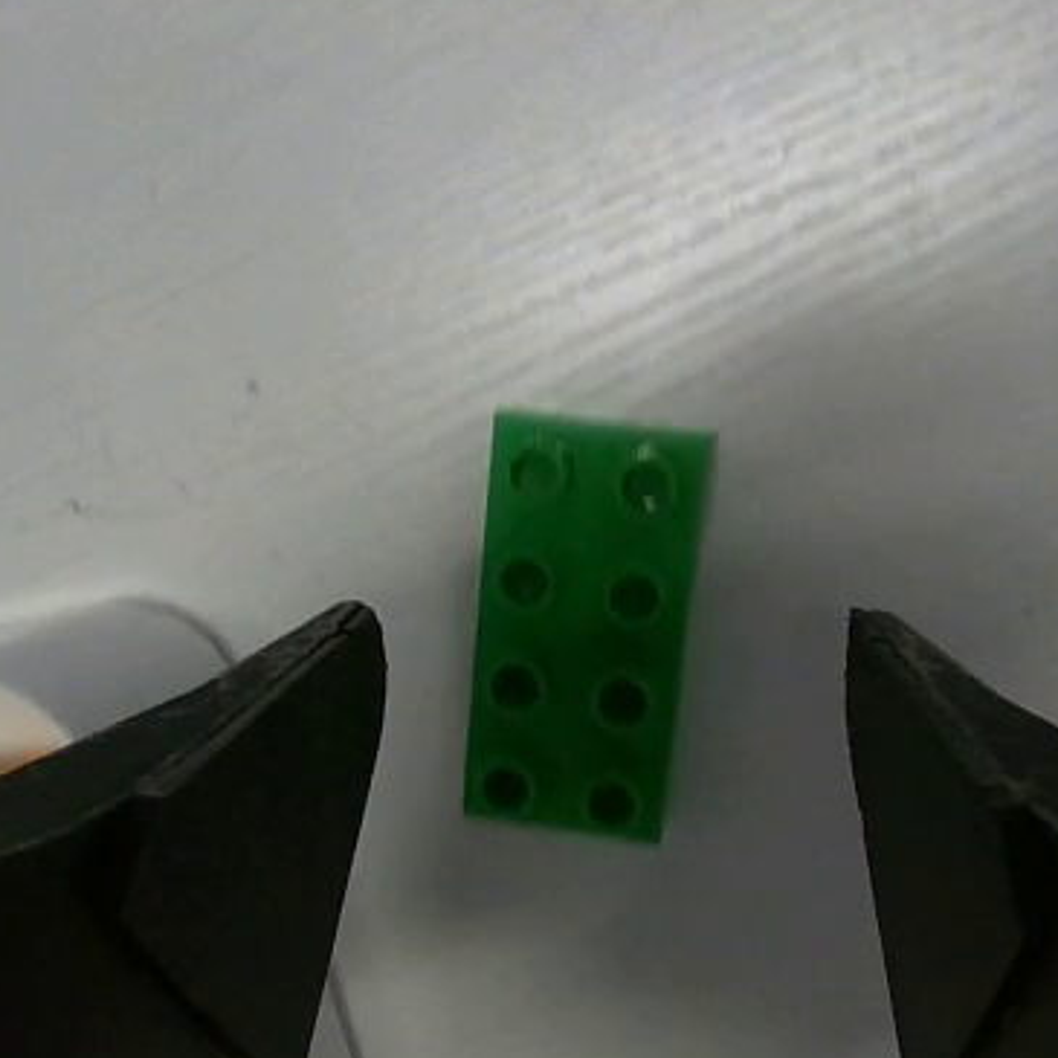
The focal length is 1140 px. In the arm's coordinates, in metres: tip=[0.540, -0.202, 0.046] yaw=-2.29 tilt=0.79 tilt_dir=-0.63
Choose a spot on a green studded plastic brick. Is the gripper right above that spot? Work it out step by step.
Green studded plastic brick: at (592, 502)
Going straight down, the gripper lands at: (626, 609)
Error right in the picture ≈ -0.005 m
Error up in the picture ≈ 0.016 m
Picture right, in the arm's axes = (cos(yaw), sin(yaw)) = (cos(-2.29), sin(-2.29)) = (-0.659, -0.752)
Picture up, in the arm's axes = (-sin(yaw), cos(yaw)) = (0.752, -0.659)
Move = error right × picture right + error up × picture up = -0.005 × (-0.659, -0.752) + 0.016 × (0.752, -0.659) = (0.015, -0.007) m
Goal = tip + move = (0.540, -0.202) + (0.015, -0.007) = (0.555, -0.209) m
Length of the move = √(0.015² + (-0.007)²) = 0.017 m
Lined up (within 0.02 m)? 0.017 < 0.02, so yes
